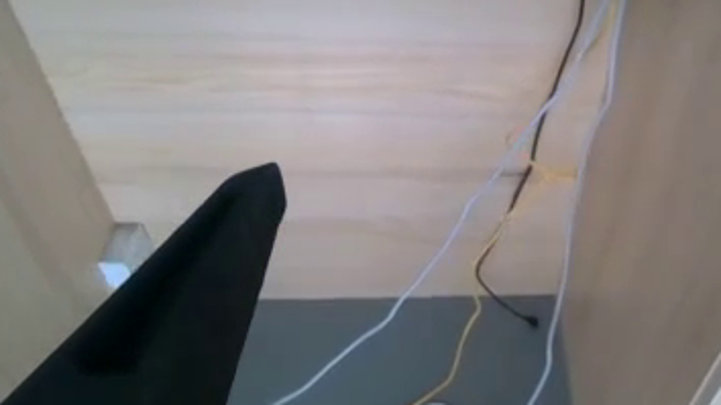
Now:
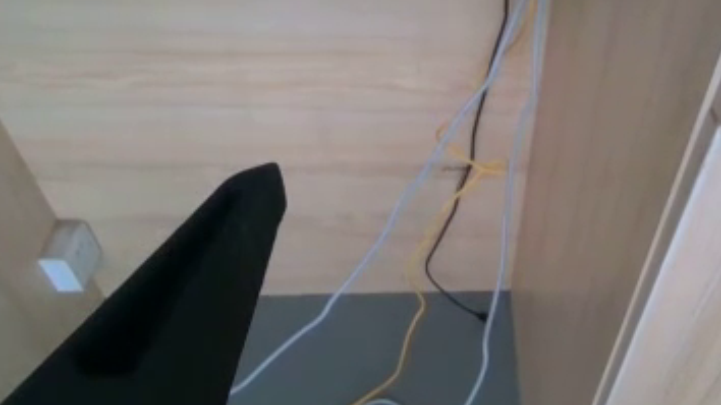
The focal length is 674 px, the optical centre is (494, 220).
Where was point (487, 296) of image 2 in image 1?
[542, 300]
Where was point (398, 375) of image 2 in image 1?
[452, 379]
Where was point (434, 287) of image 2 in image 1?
[485, 292]
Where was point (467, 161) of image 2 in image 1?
[531, 167]
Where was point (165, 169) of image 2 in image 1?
[226, 174]
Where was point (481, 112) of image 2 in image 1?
[546, 118]
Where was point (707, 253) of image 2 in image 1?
out of view
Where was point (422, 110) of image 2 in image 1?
[488, 116]
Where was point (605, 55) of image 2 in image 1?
[712, 65]
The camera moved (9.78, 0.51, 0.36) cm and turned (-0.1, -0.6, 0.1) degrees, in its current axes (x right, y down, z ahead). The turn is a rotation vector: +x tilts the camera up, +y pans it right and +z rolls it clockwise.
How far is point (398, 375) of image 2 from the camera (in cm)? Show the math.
In image 1: (452, 379)
Lens distortion: small
Corrected for the turn = (452, 379) rotated by (0.1, 0.6, -0.1) degrees = (459, 378)
Disparity in x = 459 − 398 = 61 px
Pixels from centre = 459 − 494 = -35 px
Depth = (focal length × move right − pixels from centre × move ahead) ÷ disparity = (674 × 9.78 − (-35) × 0.36) ÷ 61 = (6591.72 − (-12.6)) ÷ 61 = 6604.32 ÷ 61 = 108.3 cm
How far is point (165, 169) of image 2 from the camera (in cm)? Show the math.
In image 1: (226, 174)
Lens distortion: small
Corrected for the turn = (226, 174) rotated by (0.1, 0.6, -0.1) degrees = (234, 173)
Disparity in x = 234 − 165 = 69 px
Pixels from centre = 234 − 494 = -260 px
Depth = (focal length × move right − pixels from centre × move ahead) ÷ disparity = (674 × 9.78 − (-260) × 0.36) ÷ 69 = (6591.72 − (-93.6)) ÷ 69 = 6685.32 ÷ 69 = 96.9 cm
